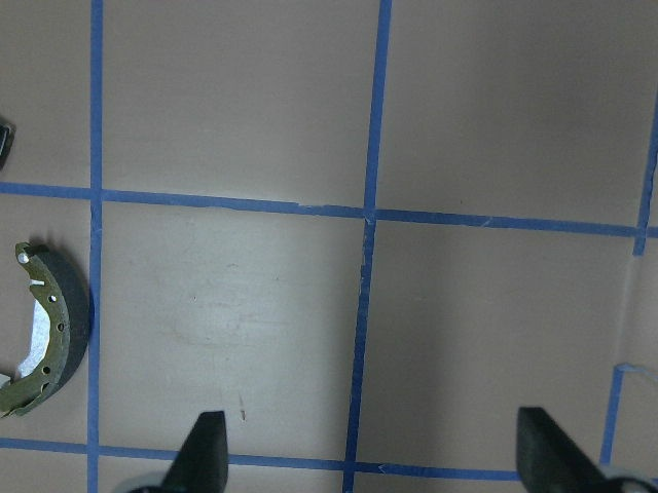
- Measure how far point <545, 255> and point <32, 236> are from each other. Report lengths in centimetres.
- 46 centimeters
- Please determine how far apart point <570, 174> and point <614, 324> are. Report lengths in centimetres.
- 14 centimeters
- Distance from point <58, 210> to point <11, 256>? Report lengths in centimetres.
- 6 centimeters
